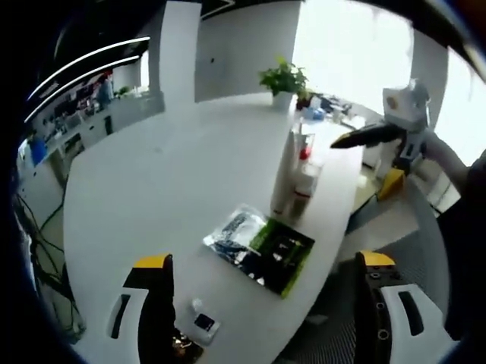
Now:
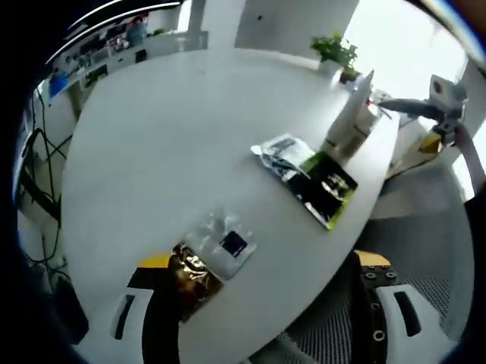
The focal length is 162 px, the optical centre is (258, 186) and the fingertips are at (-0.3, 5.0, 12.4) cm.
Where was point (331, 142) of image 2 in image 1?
[276, 211]
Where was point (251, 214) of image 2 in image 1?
[213, 298]
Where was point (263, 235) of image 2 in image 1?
[225, 317]
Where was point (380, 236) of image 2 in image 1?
[350, 280]
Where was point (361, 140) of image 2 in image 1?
[305, 200]
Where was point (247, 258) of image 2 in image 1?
[216, 331]
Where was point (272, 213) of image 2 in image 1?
[229, 295]
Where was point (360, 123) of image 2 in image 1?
[298, 186]
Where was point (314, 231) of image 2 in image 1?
[270, 303]
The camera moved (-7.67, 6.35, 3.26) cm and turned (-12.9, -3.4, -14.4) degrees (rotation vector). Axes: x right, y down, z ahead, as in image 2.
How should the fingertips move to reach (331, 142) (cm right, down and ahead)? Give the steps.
Same point in image 1: (276, 211)
Lens distortion: too large to triangulate
Depth by eye ≈ 24.2 cm
Right of the camera ≈ 12.2 cm
Down from the camera ≈ -7.3 cm
From the fingertips = (right, down, depth) - fingertips = (12.2, -7.3, 24.2) - (-0.3, 5.0, 12.4) = (12.5, -12.3, 11.8) cm
Would closing now pinch that exact spot? no
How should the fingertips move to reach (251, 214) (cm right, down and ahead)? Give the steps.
Same point in image 1: (213, 298)
Lens distortion: too large to triangulate
Depth by eye ≈ 18.1 cm
Right of the camera = (x - centre x) × depth / focal length = (251 - 258) × 18.1 / 162 = -0.8 cm
Down from the camera = (y - centre y) × depth / focal length = (214 - 186) × 18.1 / 162 = 3.1 cm
From the fingertips = (right, down, depth) - fingertips = (-0.8, 3.1, 18.1) - (-0.3, 5.0, 12.4) = (-0.5, -1.9, 5.7) cm
Would closing now pinch that exact spot? no
